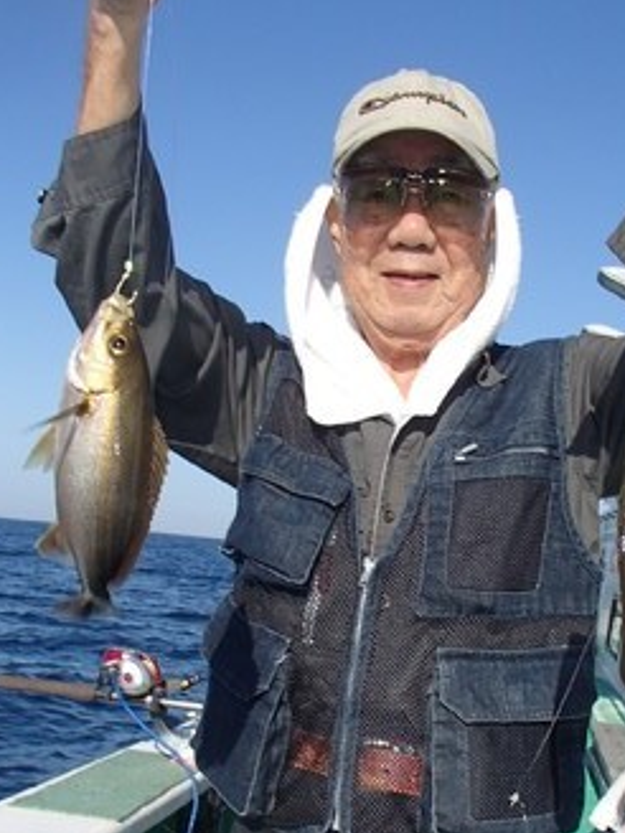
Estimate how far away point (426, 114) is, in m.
0.916
